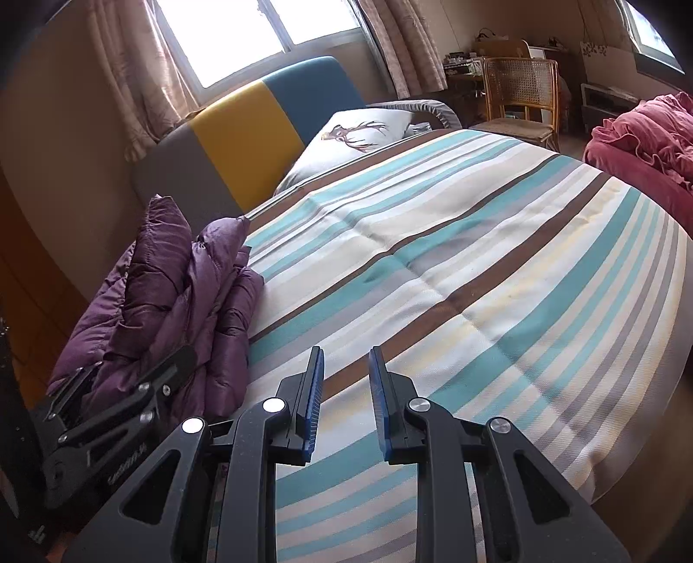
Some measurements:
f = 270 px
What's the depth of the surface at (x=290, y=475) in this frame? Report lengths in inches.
The camera is 4.9 in from the surface at (x=290, y=475).

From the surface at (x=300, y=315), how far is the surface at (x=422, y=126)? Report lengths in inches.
Somewhere around 31.5 in.

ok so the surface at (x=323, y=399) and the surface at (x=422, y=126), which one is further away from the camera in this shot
Looks like the surface at (x=422, y=126).

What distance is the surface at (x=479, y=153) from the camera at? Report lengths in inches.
The camera is 12.8 in from the surface at (x=479, y=153).

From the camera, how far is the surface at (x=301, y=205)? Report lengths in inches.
Looks like 15.1 in.

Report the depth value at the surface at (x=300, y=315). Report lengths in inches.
Around 8.6 in.

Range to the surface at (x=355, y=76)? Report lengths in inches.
Somewhere near 45.6 in.

